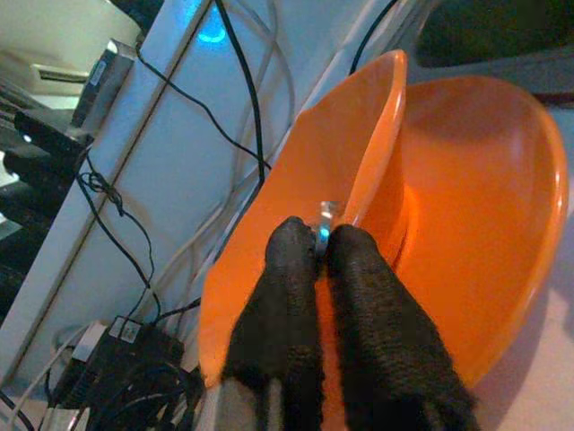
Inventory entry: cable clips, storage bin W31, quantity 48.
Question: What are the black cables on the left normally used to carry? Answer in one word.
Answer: Electricity

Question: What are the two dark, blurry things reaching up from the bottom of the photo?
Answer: The gripper's fingers

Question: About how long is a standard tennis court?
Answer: A standard tennis court is about 23.8 metres (78 feet) long.

Question: Find the difference in distance from the camera, the point at (90, 235) versus the point at (158, 69). Give it in centimetres. Leave out the unit.
Answer: 7.5

Question: Hey, which is nearer the camera, the point at (225, 92) or the spot at (328, 213)?
Answer: spot at (328, 213)

Question: camera to the point at (180, 129) distance pls
Give it in centimetres. Leave out the unit.
Answer: 45.8

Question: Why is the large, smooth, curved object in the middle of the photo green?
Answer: It isn't green; it is orange.

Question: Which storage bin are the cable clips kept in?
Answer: Bin W31

